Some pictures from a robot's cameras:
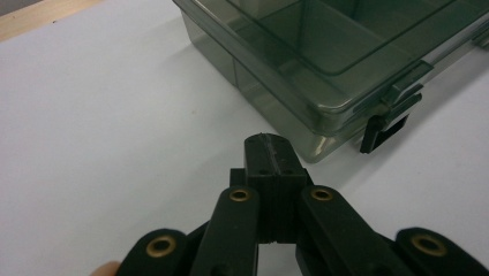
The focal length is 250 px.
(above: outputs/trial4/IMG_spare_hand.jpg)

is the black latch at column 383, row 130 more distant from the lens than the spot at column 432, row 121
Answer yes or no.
no
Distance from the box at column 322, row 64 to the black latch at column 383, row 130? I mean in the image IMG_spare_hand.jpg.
That's roughly 1.6 in.
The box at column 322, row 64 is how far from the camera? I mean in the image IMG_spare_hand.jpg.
It's about 3.9 in away.
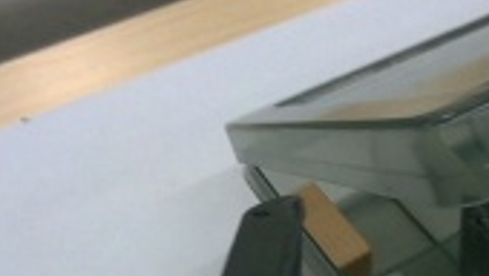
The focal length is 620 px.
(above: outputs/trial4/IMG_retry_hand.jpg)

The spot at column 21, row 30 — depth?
It's about 73.5 in away.
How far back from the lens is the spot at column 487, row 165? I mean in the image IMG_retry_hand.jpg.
Close to 3.9 in.
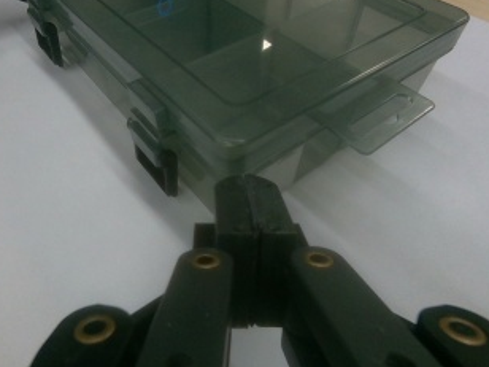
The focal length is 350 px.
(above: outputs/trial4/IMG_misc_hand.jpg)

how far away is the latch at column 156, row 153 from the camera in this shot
Approximately 4.8 in.
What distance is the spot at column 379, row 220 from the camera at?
Around 5.8 in.
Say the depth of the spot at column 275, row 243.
I'd estimate 3.1 in.
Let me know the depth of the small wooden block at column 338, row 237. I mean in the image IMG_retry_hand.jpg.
That's 7.2 in.
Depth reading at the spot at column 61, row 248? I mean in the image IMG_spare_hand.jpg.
4.3 in, roughly.
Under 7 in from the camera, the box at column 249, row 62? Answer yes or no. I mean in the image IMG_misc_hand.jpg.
yes
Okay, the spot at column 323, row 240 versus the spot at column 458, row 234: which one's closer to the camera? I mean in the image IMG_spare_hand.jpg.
Closer: the spot at column 323, row 240
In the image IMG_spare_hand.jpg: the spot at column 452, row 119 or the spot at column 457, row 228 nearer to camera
The spot at column 457, row 228, I think.
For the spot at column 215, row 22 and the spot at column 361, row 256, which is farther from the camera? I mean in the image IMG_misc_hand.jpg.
The spot at column 215, row 22, I'd say.
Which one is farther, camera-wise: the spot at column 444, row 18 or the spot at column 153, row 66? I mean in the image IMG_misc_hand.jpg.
The farther one is the spot at column 444, row 18.
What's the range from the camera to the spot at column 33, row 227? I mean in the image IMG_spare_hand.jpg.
The camera is 4.6 in from the spot at column 33, row 227.
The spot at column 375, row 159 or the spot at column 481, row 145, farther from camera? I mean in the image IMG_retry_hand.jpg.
The spot at column 375, row 159 is the farther one.
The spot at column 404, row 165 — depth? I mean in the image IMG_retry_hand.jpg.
Estimated at 4.4 in.
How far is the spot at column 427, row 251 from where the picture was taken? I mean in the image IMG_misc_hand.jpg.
It's about 5.5 in away.
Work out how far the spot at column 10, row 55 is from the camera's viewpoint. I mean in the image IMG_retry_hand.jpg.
69.5 in, roughly.
